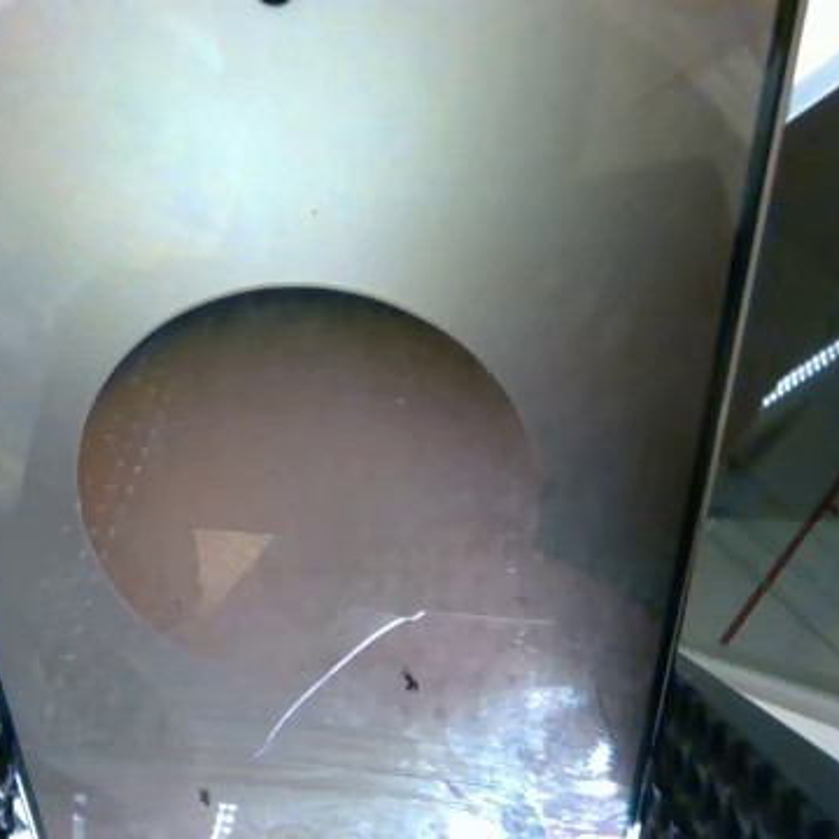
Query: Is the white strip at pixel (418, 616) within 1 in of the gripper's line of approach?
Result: Yes
